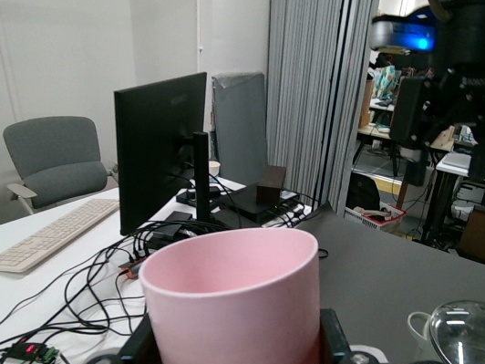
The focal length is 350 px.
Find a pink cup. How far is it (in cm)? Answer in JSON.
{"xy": [232, 296], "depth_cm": 10.6}
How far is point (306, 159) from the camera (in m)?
2.588
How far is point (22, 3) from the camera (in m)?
1.851
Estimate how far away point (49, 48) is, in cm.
201.8
